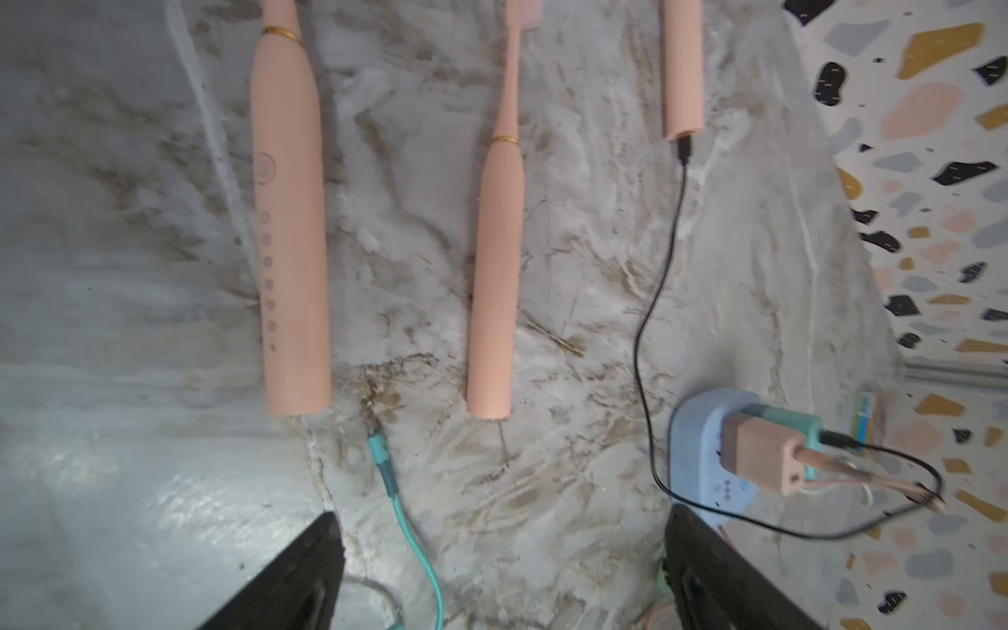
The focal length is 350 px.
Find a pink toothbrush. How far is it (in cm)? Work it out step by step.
Pixel: (502, 191)
Edges: (479, 206), (523, 209)
Span in the image = √((523 - 479)² + (209 - 206)²) = 44 px
Physical span ≈ 2.4 cm
Distance from the camera = focal length × physical span / span in the image = 350 × 2.4 / 44 = 19.1 cm
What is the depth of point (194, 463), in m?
0.144
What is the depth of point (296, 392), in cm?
14.2
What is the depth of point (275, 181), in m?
0.132
